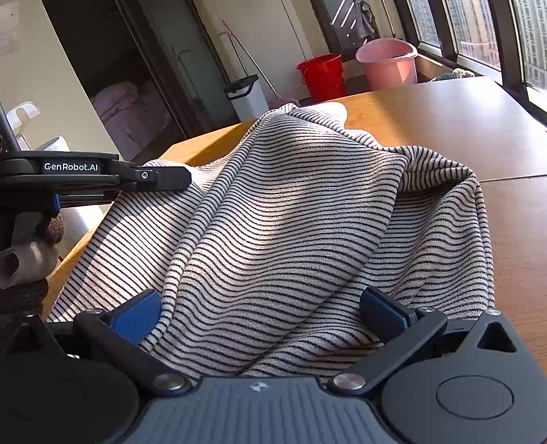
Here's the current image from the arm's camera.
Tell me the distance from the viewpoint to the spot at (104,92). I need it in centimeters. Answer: 164.9 cm.
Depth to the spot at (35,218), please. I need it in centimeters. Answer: 15.6 cm, roughly.
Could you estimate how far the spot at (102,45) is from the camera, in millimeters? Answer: Its depth is about 1501 mm.
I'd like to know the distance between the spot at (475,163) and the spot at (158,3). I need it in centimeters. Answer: It's about 242.2 cm.
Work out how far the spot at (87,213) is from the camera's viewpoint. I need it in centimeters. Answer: The camera is 46.1 cm from the spot at (87,213).
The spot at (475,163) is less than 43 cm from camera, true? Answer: yes
